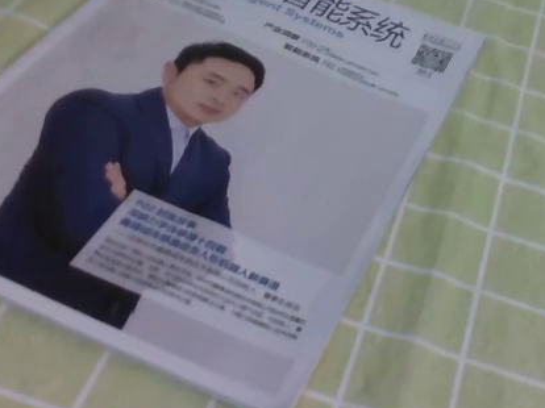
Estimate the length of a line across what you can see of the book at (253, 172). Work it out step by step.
True size: about 21.7 cm
Edges: (14, 63), (383, 232)
Apparent size = sqrt((383 - 14)^2 + (232 - 63)^2) = 406 px
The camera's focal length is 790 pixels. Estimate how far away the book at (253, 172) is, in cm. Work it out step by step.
Distance = focal length * true size / apparent size = 790 * 21.7 / 406 = 42.2 cm
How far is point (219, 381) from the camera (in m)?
0.334
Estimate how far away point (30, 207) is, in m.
0.370
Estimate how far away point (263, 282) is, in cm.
36.9
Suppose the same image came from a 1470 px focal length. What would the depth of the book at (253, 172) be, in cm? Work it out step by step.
Distance = focal length * true size / apparent size = 1470 * 21.7 / 406 = 78.6 cm
